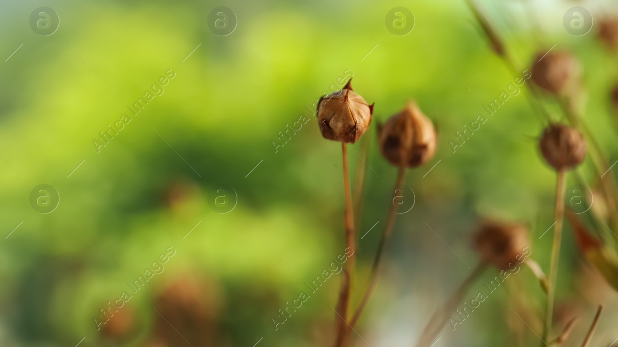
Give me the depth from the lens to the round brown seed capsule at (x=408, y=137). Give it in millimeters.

approximately 82 mm

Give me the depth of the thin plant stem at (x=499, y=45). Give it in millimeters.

approximately 92 mm

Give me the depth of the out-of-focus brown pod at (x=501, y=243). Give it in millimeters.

approximately 97 mm

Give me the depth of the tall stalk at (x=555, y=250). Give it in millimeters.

approximately 80 mm

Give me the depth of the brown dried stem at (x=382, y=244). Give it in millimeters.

approximately 77 mm

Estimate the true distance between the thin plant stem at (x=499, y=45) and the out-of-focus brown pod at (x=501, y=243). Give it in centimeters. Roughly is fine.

approximately 3 cm

